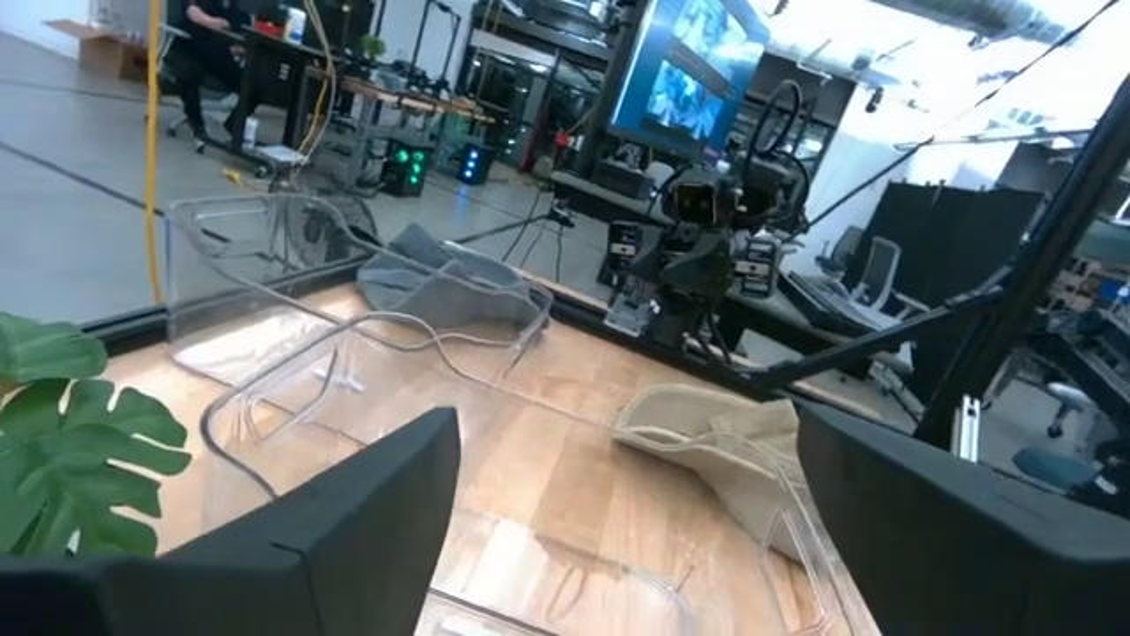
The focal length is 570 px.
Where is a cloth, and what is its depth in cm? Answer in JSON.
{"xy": [429, 281], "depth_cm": 57.8}
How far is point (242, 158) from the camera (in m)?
4.283
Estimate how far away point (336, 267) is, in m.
0.634
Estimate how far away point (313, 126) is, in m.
4.459
